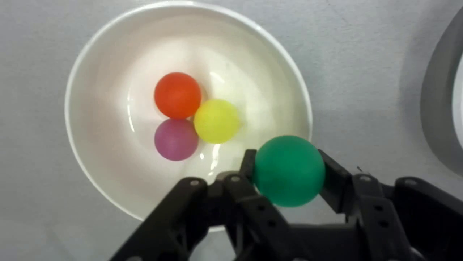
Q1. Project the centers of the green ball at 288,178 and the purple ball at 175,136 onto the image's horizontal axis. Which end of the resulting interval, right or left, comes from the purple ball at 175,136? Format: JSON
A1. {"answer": "left"}

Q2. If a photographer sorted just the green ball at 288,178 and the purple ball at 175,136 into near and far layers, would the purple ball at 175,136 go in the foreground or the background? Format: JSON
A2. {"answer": "the background"}

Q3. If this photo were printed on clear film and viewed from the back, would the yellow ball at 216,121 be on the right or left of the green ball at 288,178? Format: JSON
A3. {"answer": "right"}

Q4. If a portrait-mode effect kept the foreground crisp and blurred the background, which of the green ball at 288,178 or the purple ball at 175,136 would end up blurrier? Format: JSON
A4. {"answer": "the purple ball"}

